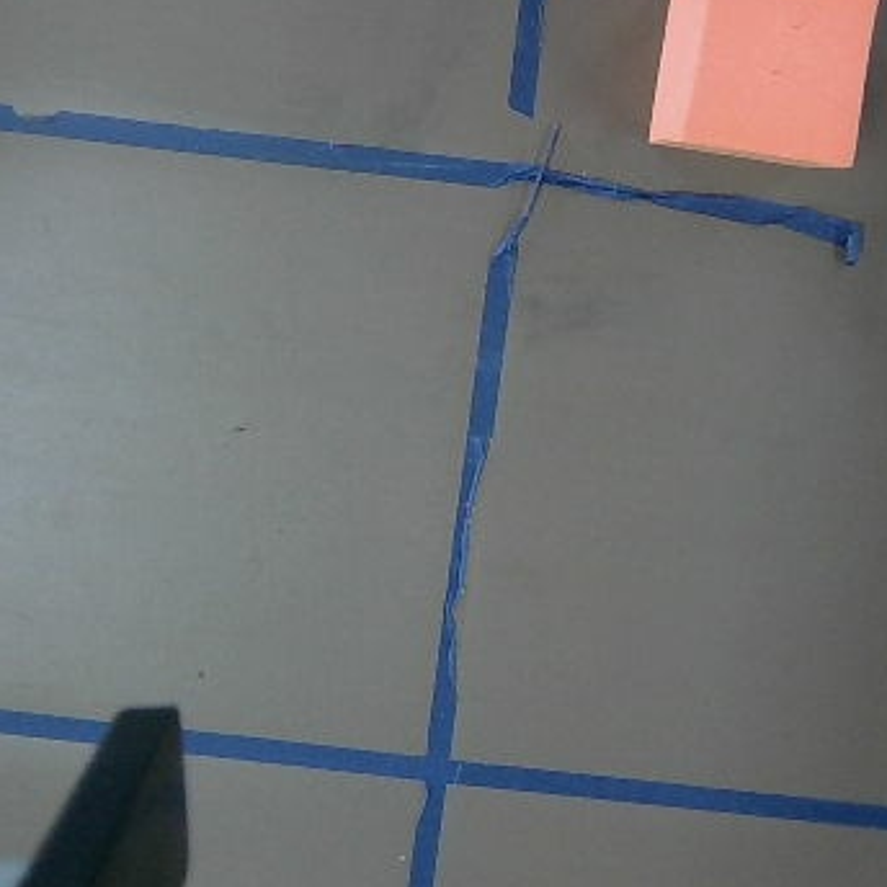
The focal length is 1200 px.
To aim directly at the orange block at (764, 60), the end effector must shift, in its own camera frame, up.
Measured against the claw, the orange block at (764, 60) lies right.
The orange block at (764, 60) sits 392 mm from the camera.
